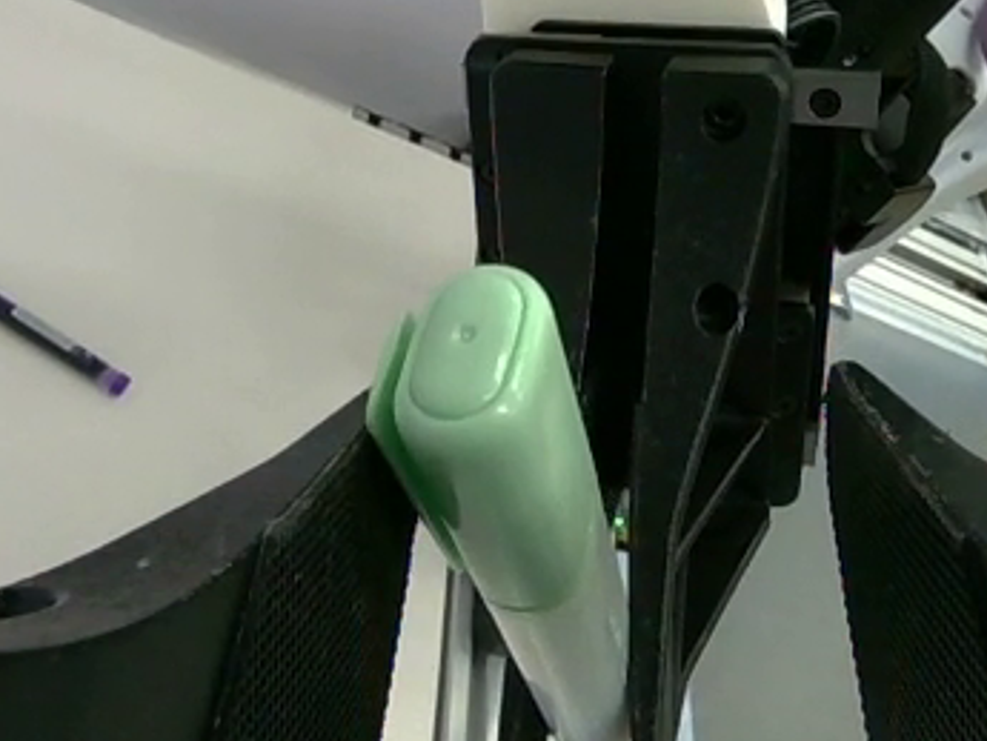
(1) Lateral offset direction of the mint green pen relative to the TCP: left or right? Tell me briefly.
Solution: Looks like left.
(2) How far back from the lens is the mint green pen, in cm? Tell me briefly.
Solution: About 10.5cm from the camera.
